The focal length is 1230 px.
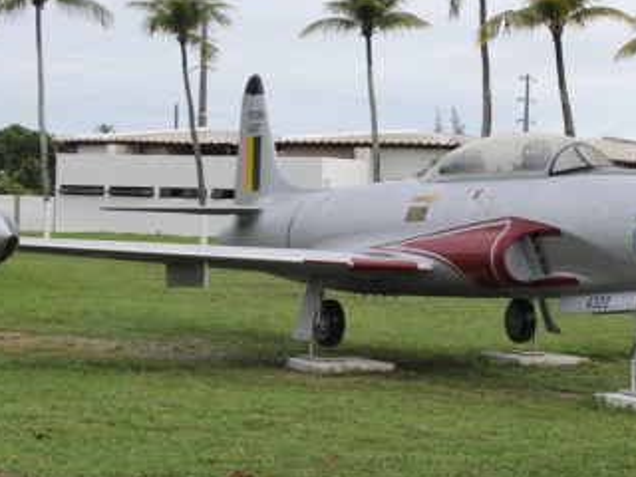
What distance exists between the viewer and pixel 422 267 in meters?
14.9

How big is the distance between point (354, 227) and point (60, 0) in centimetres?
3802

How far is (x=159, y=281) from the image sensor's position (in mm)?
30379

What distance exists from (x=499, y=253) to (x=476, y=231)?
62cm

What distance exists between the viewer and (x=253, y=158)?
66.8ft

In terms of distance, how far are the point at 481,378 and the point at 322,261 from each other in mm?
2368

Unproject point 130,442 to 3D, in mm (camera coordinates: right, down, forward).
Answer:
(-1445, 1572, 9644)

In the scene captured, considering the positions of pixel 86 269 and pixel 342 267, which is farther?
pixel 86 269

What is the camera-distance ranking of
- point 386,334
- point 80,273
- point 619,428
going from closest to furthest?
point 619,428 → point 386,334 → point 80,273

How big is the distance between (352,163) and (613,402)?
2094 inches

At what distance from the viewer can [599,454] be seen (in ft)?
30.2

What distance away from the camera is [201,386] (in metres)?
13.0

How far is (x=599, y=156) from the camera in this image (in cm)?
1424

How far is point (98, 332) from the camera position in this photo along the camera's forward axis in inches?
743

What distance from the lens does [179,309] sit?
23102mm

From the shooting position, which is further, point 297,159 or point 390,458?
point 297,159

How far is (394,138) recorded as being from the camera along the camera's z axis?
68.8 m

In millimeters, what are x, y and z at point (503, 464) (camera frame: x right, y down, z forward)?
(1338, 1625, 8832)

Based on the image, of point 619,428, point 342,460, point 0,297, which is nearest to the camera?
point 342,460

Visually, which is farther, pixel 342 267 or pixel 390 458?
pixel 342 267

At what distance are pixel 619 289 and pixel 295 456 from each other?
18.0 feet

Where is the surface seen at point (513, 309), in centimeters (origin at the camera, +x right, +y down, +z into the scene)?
(278, 100, 1735)

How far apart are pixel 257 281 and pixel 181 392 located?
19268 mm
